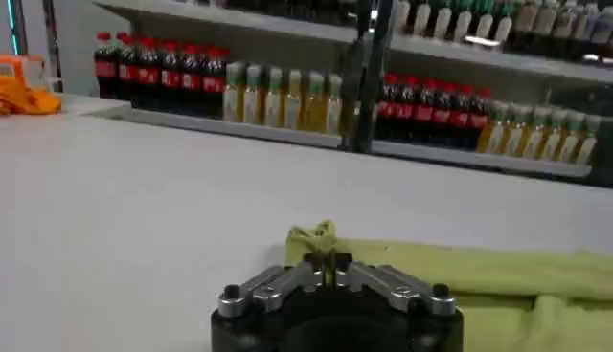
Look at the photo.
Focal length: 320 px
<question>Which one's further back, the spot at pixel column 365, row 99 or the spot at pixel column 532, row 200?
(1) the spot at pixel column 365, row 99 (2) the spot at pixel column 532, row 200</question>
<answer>1</answer>
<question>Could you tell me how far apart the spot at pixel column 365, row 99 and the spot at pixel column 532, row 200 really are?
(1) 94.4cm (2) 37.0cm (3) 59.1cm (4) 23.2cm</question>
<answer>3</answer>
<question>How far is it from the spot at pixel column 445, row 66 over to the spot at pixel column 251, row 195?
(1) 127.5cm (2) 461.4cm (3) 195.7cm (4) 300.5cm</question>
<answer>1</answer>
